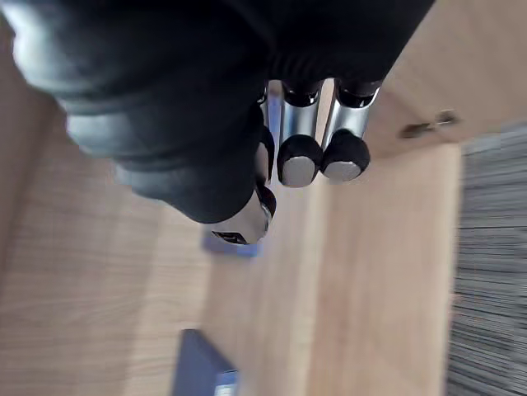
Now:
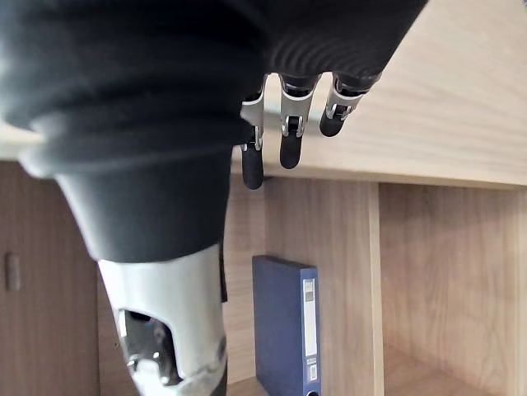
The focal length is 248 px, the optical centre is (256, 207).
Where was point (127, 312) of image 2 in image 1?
moved
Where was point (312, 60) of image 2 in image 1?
on the gripper
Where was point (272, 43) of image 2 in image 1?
on the gripper
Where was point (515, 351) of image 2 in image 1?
out of view
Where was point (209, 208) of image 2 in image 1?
on the gripper
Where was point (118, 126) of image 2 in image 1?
on the gripper
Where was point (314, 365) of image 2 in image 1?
out of view
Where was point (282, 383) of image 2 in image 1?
out of view
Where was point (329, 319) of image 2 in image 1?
out of view
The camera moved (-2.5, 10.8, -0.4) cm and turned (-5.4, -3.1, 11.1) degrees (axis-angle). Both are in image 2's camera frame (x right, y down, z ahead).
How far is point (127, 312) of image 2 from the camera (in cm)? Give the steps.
Match in image 1: it moved, so can't triangulate
Estimated depth ~ 5.7 cm
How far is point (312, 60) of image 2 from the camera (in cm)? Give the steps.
Match in image 1: it moves with the camera, so can't triangulate
Estimated depth ~ 7.1 cm
